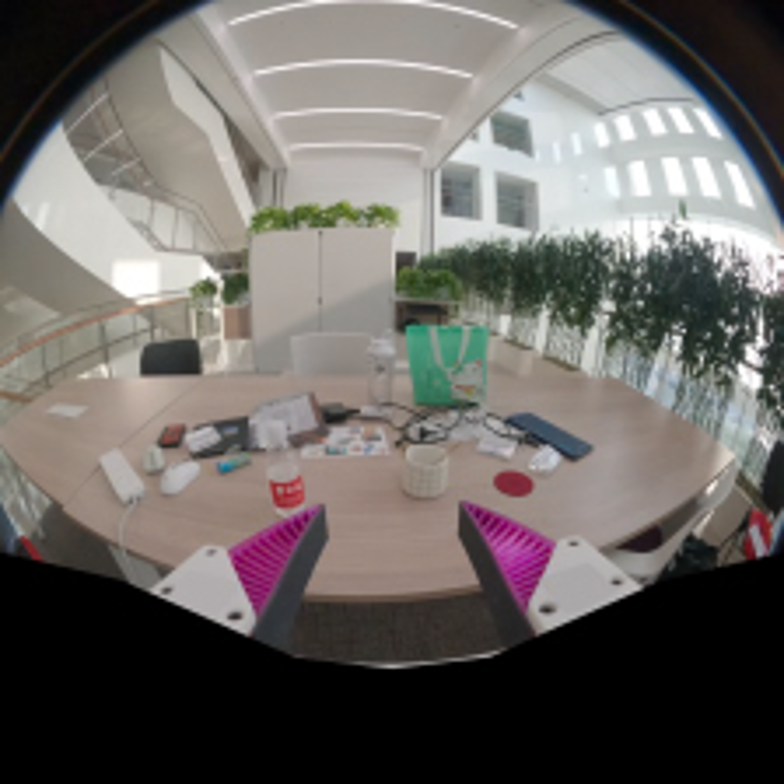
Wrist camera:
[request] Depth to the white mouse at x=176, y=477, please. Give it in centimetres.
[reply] 48.4 cm
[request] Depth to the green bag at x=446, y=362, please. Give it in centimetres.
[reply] 91.0 cm
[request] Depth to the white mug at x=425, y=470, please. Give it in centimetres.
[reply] 52.9 cm
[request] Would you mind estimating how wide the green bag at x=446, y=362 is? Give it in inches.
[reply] 8.9 in
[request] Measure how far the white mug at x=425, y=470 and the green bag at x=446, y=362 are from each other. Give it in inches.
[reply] 17.9 in
